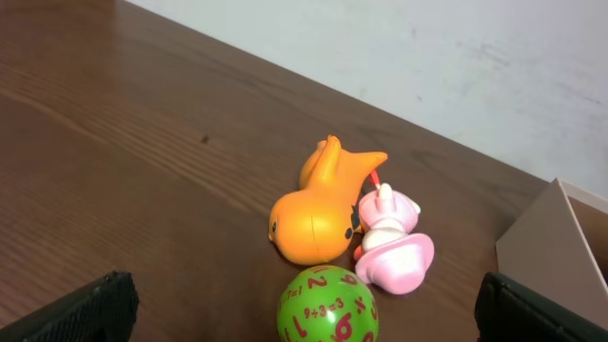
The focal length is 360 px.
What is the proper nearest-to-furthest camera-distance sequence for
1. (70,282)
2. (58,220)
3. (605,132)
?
(70,282)
(58,220)
(605,132)

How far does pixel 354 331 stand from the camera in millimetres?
213

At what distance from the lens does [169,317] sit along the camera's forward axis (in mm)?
244

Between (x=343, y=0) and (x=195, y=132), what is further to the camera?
(x=343, y=0)

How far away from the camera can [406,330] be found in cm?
29.2

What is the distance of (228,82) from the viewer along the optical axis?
52.9 centimetres

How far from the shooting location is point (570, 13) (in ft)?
1.536

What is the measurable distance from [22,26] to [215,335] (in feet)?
1.669

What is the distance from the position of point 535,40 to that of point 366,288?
46.1 centimetres

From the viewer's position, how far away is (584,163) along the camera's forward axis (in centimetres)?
55.8

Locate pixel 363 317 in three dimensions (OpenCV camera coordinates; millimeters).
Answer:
(36, 88, 218)

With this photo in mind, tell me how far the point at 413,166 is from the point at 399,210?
0.619ft

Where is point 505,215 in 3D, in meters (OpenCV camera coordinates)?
(0.264, 0.058, 0.472)

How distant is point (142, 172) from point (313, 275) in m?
0.204

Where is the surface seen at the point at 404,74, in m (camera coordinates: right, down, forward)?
(0.161, -0.154, 0.574)

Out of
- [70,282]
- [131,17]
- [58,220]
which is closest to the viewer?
[70,282]

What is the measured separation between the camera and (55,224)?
0.271 metres

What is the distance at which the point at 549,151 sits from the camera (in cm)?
56.4

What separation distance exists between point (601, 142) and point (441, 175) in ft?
0.860

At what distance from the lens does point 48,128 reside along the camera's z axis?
0.346 m

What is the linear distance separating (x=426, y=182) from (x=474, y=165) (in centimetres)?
13.1

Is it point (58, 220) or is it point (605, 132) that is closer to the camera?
point (58, 220)

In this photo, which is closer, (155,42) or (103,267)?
(103,267)
